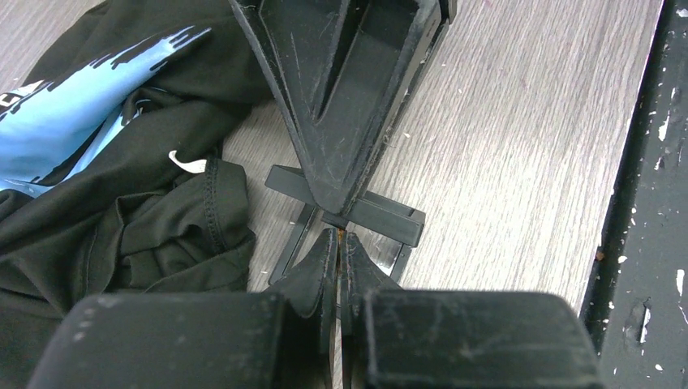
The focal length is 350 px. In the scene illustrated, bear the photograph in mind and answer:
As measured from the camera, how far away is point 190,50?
0.646ft

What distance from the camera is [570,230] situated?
206 millimetres

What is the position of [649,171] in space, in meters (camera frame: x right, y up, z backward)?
(0.186, 0.015, -0.211)

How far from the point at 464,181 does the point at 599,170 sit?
0.08 meters

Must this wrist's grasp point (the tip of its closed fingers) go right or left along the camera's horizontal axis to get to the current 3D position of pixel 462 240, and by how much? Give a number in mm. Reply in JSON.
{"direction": "right", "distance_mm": 74}

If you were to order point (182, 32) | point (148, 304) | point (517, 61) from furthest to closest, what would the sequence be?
point (517, 61) → point (182, 32) → point (148, 304)

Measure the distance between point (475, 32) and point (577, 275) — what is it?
17.7 cm

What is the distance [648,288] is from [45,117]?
0.35m

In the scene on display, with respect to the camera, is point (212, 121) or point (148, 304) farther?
point (212, 121)

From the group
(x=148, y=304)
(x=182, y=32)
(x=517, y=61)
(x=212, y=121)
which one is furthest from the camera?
(x=517, y=61)

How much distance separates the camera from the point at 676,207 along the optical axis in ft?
0.67

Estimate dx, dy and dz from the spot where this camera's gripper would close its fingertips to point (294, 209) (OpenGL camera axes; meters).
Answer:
(-0.029, 0.009, -0.077)

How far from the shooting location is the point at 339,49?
108 mm

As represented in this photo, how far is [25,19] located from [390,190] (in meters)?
0.35

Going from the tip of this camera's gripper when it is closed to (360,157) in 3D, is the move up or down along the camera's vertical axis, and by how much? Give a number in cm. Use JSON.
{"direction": "up", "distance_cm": 3.2}

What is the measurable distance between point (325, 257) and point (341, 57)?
64 millimetres

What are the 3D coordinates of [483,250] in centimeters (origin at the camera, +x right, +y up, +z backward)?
(8.3, -3.2, -20.7)

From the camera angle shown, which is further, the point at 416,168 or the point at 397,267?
the point at 416,168

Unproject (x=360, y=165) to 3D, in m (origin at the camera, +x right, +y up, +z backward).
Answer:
(0.006, 0.010, -0.123)

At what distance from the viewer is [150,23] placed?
25.7 centimetres

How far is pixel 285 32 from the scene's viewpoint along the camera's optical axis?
4.67 inches

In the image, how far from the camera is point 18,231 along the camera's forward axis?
0.16 m

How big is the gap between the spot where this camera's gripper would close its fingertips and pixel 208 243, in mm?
85

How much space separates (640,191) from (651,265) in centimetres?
4.4

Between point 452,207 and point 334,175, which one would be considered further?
point 452,207

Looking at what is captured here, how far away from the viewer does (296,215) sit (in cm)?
22.5

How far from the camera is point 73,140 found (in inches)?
8.39
